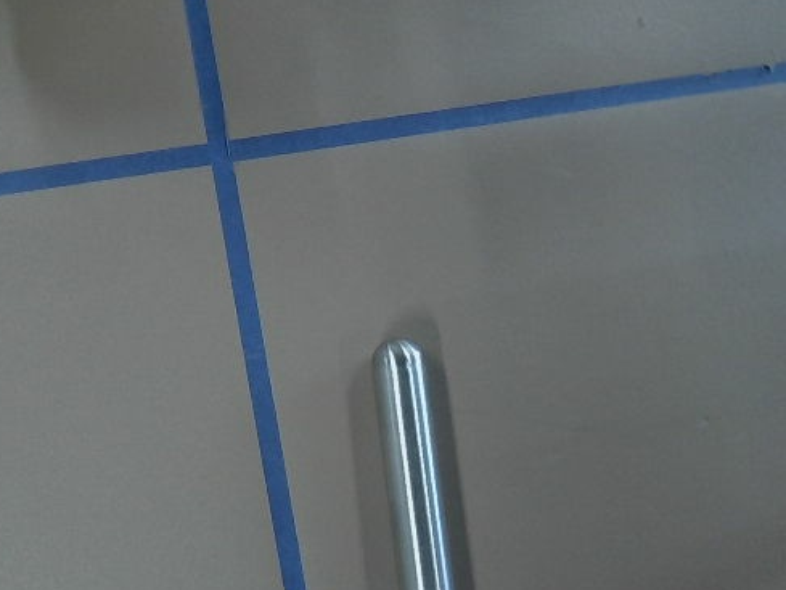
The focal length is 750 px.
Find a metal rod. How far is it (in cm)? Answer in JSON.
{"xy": [402, 388], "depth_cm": 33.3}
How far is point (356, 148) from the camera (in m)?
0.342
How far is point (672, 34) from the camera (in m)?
0.354
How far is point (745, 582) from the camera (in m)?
0.361
